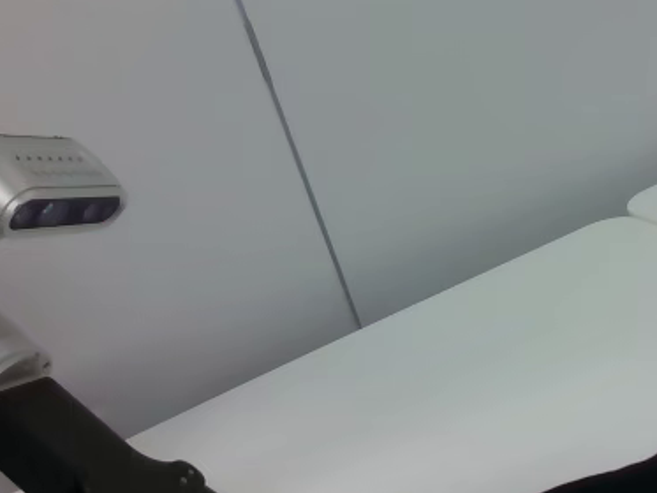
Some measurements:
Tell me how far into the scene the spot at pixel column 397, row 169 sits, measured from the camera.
81.3 cm
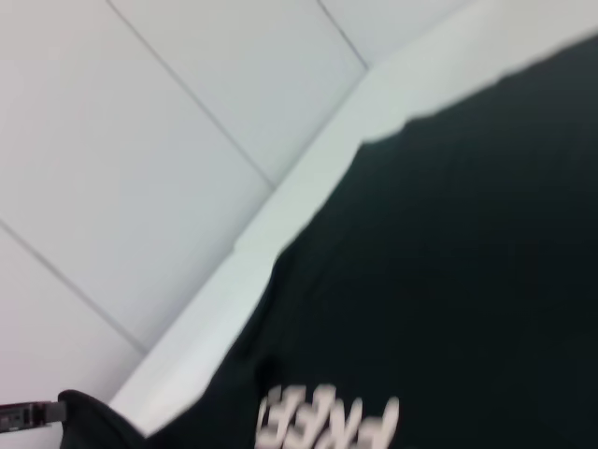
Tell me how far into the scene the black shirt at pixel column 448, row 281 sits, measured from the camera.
46.1 cm
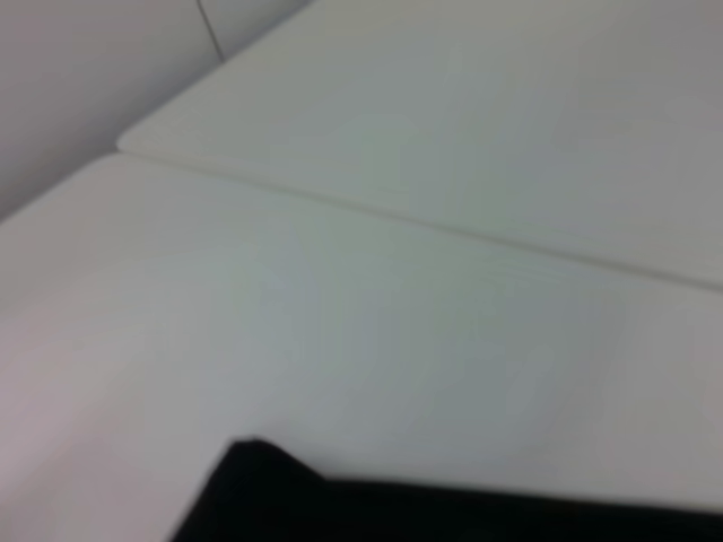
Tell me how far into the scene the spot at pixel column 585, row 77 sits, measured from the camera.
52.8 cm
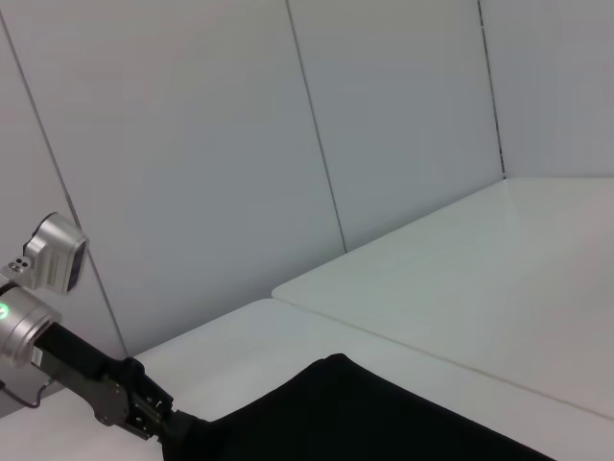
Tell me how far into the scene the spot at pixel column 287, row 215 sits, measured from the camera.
94.8 cm
